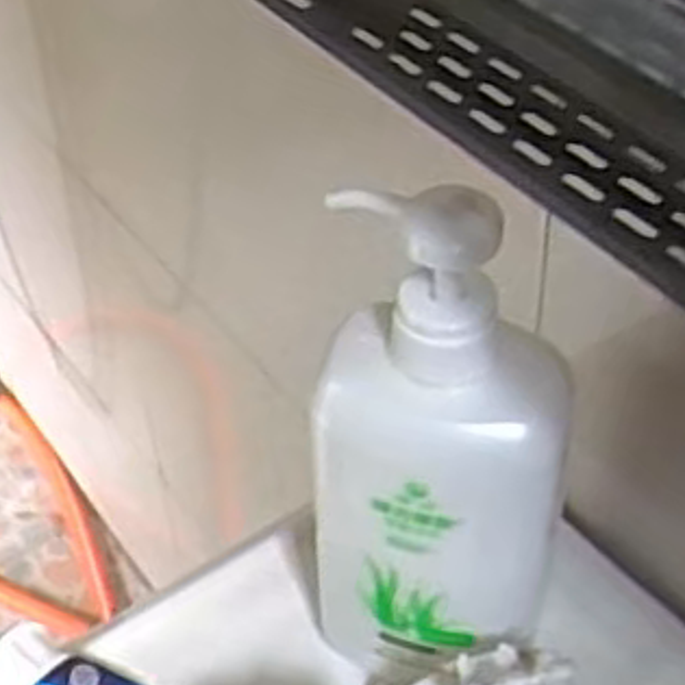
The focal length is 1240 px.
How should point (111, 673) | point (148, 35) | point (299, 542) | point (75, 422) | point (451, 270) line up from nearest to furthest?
point (451, 270), point (111, 673), point (299, 542), point (148, 35), point (75, 422)

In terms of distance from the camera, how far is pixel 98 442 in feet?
5.378

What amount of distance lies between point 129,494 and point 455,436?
123.9 cm

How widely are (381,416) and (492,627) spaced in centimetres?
10.7

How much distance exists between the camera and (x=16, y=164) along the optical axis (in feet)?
4.033

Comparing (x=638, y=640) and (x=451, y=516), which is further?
(x=638, y=640)

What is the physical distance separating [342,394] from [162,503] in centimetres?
118.5

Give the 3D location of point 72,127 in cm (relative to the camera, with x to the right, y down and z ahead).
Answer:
(-23.4, -18.7, 108.1)

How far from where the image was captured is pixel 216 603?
55.4 cm

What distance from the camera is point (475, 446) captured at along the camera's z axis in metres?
0.404

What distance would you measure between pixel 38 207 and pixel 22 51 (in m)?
0.231

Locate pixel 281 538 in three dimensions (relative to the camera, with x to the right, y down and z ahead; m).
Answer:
(-0.028, 0.090, 0.573)

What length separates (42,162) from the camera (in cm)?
117.2

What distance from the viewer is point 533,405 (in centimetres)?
40.2

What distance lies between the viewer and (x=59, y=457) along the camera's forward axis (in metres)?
1.640

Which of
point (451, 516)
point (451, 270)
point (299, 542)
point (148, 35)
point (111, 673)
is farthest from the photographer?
point (148, 35)

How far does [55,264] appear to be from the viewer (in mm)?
1336

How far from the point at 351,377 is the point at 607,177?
15.3 cm

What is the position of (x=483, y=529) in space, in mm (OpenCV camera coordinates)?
(49, 65, 428)

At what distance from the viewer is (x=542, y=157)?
0.977 feet

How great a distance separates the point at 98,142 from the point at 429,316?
742 millimetres

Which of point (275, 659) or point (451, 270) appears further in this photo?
point (275, 659)
